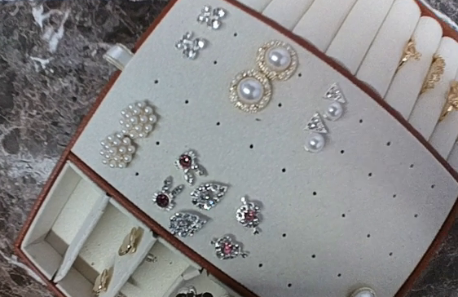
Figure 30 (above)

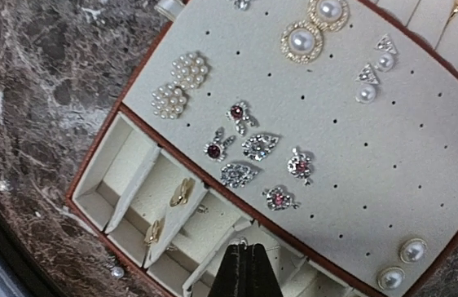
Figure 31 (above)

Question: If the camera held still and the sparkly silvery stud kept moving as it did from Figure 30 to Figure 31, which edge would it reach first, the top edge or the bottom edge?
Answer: the top edge

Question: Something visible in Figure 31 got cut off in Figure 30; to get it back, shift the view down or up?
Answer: down

